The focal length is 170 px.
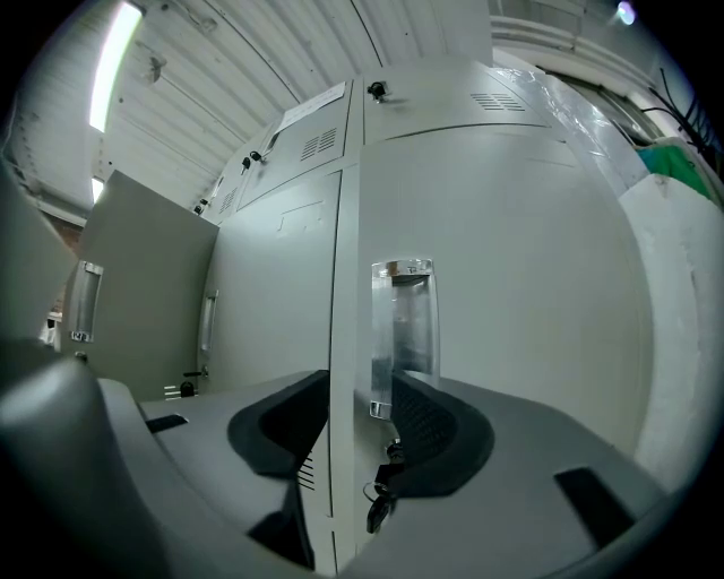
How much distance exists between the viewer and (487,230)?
4.25 inches

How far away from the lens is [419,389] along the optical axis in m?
0.070

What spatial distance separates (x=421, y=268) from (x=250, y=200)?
1.105ft

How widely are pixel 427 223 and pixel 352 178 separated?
0.353 feet

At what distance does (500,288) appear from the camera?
0.096 metres

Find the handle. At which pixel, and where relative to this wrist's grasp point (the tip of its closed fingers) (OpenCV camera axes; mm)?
(402, 329), offset (36, -25, 3)

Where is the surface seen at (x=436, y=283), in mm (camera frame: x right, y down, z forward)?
(54, -3, 113)

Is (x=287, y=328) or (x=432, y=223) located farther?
(x=287, y=328)

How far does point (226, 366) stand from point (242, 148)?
2.428ft

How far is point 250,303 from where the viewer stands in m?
0.193

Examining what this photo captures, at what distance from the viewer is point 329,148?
21.4 centimetres

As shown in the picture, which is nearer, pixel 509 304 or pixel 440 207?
pixel 509 304

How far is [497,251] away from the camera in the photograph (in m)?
0.102

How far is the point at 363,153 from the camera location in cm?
18.0

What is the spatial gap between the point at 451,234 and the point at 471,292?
0.046 meters

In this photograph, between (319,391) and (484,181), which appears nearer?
(319,391)

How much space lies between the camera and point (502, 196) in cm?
10.6

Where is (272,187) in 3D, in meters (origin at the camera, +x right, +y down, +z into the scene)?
(-0.149, -0.173, 0.252)
